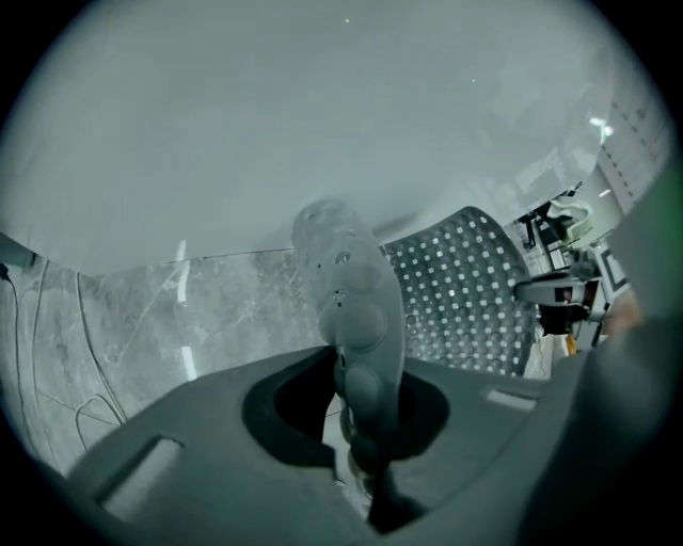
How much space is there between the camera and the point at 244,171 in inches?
4.99

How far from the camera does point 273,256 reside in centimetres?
30.8

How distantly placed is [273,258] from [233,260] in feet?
0.264

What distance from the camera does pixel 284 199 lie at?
183mm

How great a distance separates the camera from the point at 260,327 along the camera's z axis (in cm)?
26.4

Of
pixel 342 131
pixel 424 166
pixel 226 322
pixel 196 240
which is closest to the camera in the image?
pixel 342 131

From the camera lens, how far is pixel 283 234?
0.259 metres

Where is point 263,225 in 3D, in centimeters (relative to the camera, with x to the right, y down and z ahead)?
(-11.6, -6.4, 22.1)

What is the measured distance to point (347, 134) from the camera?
0.117 metres

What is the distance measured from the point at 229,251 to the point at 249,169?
0.192 m

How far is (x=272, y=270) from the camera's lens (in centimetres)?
30.0

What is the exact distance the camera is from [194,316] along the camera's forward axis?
0.745ft

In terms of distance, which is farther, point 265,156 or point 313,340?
point 313,340

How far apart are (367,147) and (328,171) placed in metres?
0.047

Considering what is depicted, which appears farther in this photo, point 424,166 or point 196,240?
point 196,240

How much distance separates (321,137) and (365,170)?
0.215 feet

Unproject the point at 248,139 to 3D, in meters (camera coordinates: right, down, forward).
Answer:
(-0.075, -0.104, 0.098)

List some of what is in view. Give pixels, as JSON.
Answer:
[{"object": "dotted sheet", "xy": [459, 289]}]
